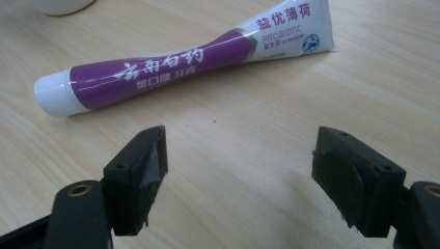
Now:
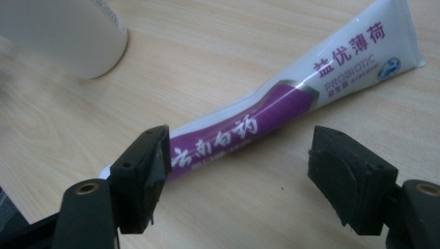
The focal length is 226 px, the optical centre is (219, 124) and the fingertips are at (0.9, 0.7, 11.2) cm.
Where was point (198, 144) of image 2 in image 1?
[147, 62]
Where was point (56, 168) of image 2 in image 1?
out of view
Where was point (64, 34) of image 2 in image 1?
out of view
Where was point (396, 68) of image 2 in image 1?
[316, 45]
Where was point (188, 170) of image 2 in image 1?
[131, 86]
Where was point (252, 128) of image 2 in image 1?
[198, 56]
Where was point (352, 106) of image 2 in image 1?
[281, 68]
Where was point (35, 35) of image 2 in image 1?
out of view
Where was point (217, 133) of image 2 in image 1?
[166, 57]
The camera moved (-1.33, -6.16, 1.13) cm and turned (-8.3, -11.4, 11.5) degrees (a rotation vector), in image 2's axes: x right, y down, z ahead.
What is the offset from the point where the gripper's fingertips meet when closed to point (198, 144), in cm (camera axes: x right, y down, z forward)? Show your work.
Same point in image 1: (147, 62)
Lens distortion: small
Corrected for the turn = (147, 62) rotated by (8.3, 11.4, -11.5) degrees = (178, 41)
Disparity in y = 41 - 144 = -103 px
Pixels from centre = 41 - 124 = -83 px
Depth = (focal length * move down - pixels from centre * move ahead) / disparity = (226 * (-6.16) - (-83) * 1.13) / (-103) = (-1392.16 - (-93.79)) / (-103) = -1298.37 / (-103) = 12.6 cm
Right of the camera = (x - centre x) * depth / focal length = (198 - 219) * 12.6 / 226 = -1.2 cm
Down from the camera = (y - centre y) * depth / focal length = (144 - 124) * 12.6 / 226 = 1.1 cm
Offset = (right, down, depth) - fingertips = (-1.2, 1.1, 12.6) - (0.9, 0.7, 11.2) = (-2.1, 0.4, 1.4) cm
Between the fingers? maybe
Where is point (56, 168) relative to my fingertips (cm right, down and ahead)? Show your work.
Same point in image 1: out of view, so can't triangulate
Estimated depth: about 20.1 cm
Right of the camera = (x - centre x) * depth / focal length = (56 - 219) * 20.1 / 226 = -14.5 cm
Down from the camera = (y - centre y) * depth / focal length = (168 - 124) * 20.1 / 226 = 3.9 cm
Offset = (right, down, depth) - fingertips = (-14.5, 3.9, 20.1) - (0.9, 0.7, 11.2) = (-15.4, 3.2, 8.9) cm
Between the fingers? no
